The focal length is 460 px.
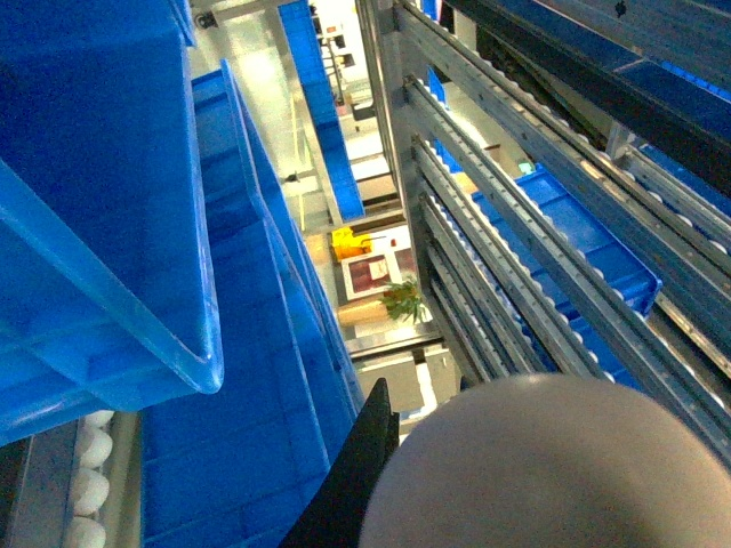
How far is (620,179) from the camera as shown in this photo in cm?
43.1

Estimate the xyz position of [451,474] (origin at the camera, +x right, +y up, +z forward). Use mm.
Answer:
(12, -30, 71)

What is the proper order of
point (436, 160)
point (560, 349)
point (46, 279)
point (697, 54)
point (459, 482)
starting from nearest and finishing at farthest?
point (459, 482)
point (46, 279)
point (697, 54)
point (560, 349)
point (436, 160)

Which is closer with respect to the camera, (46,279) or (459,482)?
(459,482)

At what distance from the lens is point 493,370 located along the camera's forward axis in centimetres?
110.0

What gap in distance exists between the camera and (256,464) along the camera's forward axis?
39.0 cm

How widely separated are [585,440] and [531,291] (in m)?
0.698

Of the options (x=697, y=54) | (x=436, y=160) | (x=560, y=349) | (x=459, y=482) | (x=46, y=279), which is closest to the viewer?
(x=459, y=482)

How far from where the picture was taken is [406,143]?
3.236 ft

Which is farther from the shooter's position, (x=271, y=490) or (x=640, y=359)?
(x=640, y=359)

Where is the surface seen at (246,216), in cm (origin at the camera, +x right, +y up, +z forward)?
(-17.1, 8.9, 60.0)

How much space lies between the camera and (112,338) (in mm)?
141

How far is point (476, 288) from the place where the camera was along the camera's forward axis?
0.985 metres

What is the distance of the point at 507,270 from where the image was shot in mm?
783

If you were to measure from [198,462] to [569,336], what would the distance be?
503 millimetres

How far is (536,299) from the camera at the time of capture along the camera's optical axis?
723 mm

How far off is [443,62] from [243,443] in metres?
0.596

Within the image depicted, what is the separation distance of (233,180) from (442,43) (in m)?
0.365

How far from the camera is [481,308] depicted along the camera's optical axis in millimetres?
992

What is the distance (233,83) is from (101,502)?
63.8 cm

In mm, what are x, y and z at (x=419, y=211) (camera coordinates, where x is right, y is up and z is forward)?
(108, 182, 1156)

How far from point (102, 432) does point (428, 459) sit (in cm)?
44.1

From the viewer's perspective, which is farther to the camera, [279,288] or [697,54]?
[279,288]
